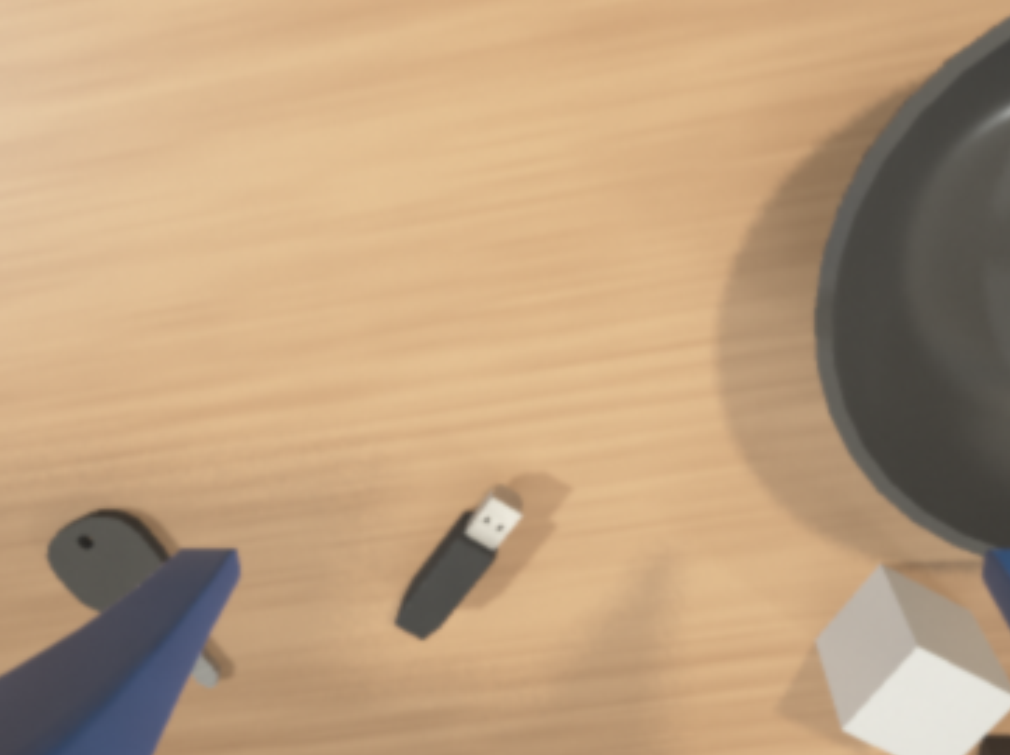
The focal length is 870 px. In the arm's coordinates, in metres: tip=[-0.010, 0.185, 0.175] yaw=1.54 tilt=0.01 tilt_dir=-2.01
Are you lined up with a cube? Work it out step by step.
Cube: pixel (913, 672)
Going straight down, the gripper lands at: (609, 294)
Gap right in the image ≈ 0.064 m
Gap up in the image ≈ -0.077 m
Image right, in the arm's axes = (cos(yaw), sin(yaw)) = (cos(1.54), sin(1.54)) = (0.031, 1.000)
Image up, in the arm's axes = (-sin(yaw), cos(yaw)) = (-1.000, 0.031)
Move = gap right · image right + gap up · image up = 0.064 · (0.031, 1.000) + (-0.077) · (-1.000, 0.031) = (0.079, 0.062) m
New position = tip + move = (-0.010, 0.185) + (0.079, 0.062) = (0.069, 0.247) m
Distance to move = √(0.079² + 0.062²) = 0.100 m
Lined up (within 0.02 m)? 0.100 ≥ 0.02, so no
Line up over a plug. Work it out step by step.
Plug: pixel (457, 563)
Going straight down, the gripper lands at: (609, 294)
Gap right in the image ≈ -0.035 m
Gap up in the image ≈ -0.062 m
Image right, in the arm's axes = (cos(yaw), sin(yaw)) = (cos(1.54), sin(1.54)) = (0.031, 1.000)
Image up, in the arm's axes = (-sin(yaw), cos(yaw)) = (-1.000, 0.031)
Move = gap right · image right + gap up · image up = -0.035 · (0.031, 1.000) + (-0.062) · (-1.000, 0.031) = (0.061, -0.037) m
New position = tip + move = (-0.010, 0.185) + (0.061, -0.037) = (0.051, 0.148) m
Distance to move = √(0.061² + (-0.037)²) = 0.071 m
Already lined up (within 0.02 m)? 0.071 ≥ 0.02, so no
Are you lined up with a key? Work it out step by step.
Key: pixel (113, 566)
Going straight down, the gripper lands at: (609, 294)
Gap right in the image ≈ -0.122 m
Gap up in the image ≈ -0.071 m
Image right, in the arm's axes = (cos(yaw), sin(yaw)) = (cos(1.54), sin(1.54)) = (0.031, 1.000)
Image up, in the arm's axes = (-sin(yaw), cos(yaw)) = (-1.000, 0.031)
Move = gap right · image right + gap up · image up = -0.122 · (0.031, 1.000) + (-0.071) · (-1.000, 0.031) = (0.067, -0.124) m
New position = tip + move = (-0.010, 0.185) + (0.067, -0.124) = (0.057, 0.061) m
Distance to move = √(0.067² + (-0.124)²) = 0.141 m
Lined up (within 0.02 m)? 0.141 ≥ 0.02, so no
